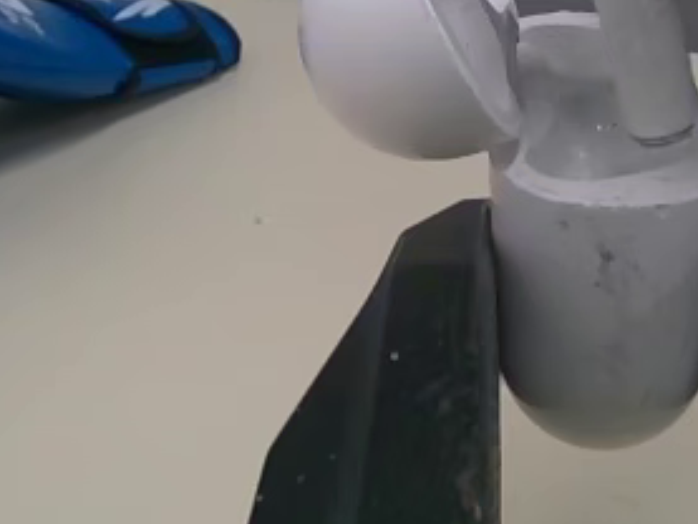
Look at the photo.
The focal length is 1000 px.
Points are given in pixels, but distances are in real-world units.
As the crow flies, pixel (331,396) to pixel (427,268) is 1.5 cm.
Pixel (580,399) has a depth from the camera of 8.4 cm.
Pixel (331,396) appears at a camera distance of 7.0 cm.
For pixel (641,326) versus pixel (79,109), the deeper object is pixel (79,109).
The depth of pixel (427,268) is 8.0 cm.
